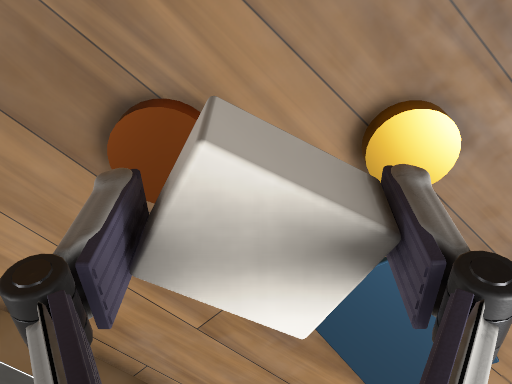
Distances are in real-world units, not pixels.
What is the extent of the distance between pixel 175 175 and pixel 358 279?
0.191 feet

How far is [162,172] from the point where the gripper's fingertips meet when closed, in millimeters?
206

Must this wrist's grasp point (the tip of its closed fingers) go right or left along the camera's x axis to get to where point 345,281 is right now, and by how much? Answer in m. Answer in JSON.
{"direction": "right", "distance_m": 0.024}

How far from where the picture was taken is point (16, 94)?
312 mm

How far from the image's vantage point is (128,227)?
125 mm

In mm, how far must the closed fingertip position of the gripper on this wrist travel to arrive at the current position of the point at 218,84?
190

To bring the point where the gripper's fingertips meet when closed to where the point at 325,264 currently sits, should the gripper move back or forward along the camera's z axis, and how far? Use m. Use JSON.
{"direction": "back", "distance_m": 0.018}

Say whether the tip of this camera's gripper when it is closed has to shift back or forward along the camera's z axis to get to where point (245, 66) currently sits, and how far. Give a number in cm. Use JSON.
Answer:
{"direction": "forward", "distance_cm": 16.1}

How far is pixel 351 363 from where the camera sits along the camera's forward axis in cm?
45.5

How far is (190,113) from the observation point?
305 mm

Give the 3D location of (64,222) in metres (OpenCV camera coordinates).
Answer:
(-0.168, 0.027, 0.377)

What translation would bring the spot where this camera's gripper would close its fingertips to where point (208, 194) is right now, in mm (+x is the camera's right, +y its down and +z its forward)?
(-13, -5, -30)

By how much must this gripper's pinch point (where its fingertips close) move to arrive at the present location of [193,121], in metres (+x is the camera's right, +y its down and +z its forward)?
(-0.046, -0.056, 0.168)

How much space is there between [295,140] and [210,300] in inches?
2.10

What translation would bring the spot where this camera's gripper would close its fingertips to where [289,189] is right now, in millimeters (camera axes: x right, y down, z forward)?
(7, -7, -31)

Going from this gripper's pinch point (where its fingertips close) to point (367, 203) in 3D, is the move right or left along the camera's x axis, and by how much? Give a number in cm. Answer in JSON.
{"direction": "right", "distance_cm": 2.9}

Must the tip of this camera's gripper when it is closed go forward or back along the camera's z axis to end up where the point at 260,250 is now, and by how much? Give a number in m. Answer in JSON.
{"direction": "back", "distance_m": 0.020}

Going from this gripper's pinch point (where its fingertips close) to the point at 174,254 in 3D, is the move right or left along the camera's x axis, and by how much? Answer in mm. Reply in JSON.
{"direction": "left", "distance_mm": 24}

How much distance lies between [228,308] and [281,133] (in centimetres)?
5.4

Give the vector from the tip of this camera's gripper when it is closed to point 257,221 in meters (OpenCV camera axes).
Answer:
(-0.001, 0.002, -0.026)
